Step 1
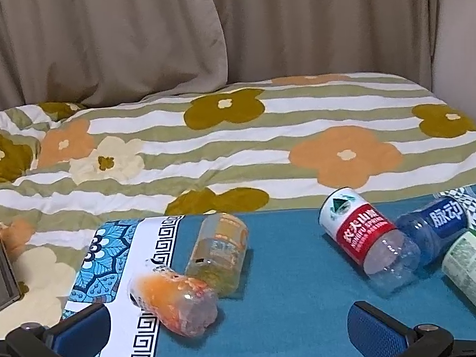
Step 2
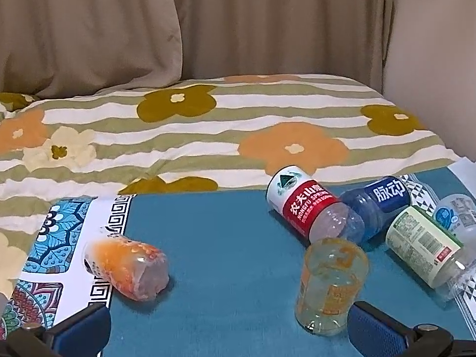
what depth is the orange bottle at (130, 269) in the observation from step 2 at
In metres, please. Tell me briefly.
0.354 meters.
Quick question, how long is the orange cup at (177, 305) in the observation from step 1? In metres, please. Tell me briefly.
Estimated 0.087 meters.
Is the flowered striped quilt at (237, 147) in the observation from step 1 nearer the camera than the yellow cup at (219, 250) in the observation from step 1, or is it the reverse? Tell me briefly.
I'd say the yellow cup.
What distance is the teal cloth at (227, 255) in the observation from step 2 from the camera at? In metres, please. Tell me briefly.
It's roughly 0.438 meters from the lens.
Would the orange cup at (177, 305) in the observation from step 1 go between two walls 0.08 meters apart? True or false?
True.
